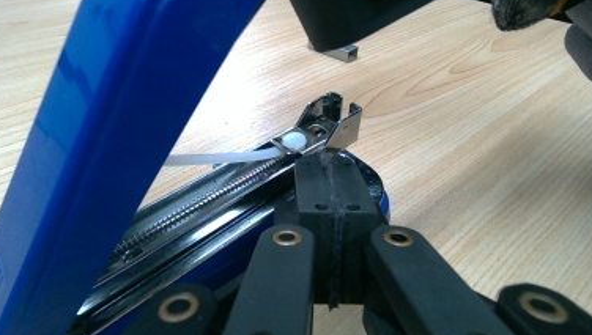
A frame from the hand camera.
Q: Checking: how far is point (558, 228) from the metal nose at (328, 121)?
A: Roughly 9.8 cm.
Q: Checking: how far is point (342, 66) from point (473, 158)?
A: Roughly 10.8 cm.
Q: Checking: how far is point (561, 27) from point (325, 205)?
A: Roughly 34.2 cm.
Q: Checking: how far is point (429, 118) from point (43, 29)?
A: Roughly 30.8 cm.
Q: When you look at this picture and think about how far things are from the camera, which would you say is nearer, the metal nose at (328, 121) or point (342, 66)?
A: The metal nose at (328, 121).
